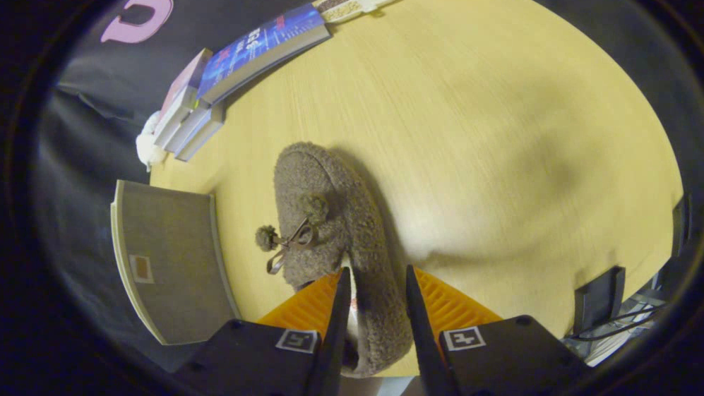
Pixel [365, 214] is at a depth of 174 mm.
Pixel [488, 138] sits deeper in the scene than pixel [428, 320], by 96 mm.
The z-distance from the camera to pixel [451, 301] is 96 mm.
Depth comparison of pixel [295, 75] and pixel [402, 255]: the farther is pixel [295, 75].
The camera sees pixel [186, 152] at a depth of 399 mm.
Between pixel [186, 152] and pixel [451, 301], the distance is 535 mm.
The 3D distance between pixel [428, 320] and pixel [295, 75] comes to 367 mm.
